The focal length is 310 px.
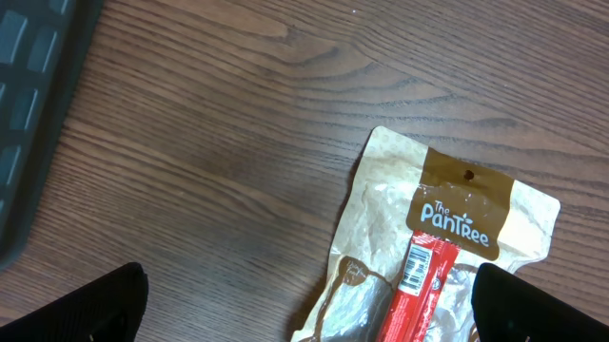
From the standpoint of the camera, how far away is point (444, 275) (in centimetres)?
21.0

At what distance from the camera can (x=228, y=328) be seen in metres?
0.245

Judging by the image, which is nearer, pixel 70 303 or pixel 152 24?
pixel 70 303

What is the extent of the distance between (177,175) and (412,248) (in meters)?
0.179

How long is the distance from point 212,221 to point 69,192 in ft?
0.366

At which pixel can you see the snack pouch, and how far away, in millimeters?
[447,237], 213 millimeters

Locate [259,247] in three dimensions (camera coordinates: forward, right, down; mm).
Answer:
(240, -36, 59)

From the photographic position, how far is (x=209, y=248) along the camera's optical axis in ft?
0.786

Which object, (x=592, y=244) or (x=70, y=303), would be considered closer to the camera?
(x=70, y=303)

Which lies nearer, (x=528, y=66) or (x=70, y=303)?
(x=70, y=303)

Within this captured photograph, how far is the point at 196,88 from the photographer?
0.755ft

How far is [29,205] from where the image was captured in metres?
0.220

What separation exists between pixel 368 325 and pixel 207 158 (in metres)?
0.173

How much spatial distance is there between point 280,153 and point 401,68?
11.1cm

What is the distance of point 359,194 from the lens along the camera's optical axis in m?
0.231

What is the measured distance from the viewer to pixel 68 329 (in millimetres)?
64

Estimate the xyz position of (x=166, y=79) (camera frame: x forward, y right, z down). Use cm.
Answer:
(22.9, -10.3, -6.9)

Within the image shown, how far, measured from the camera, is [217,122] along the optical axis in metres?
0.232
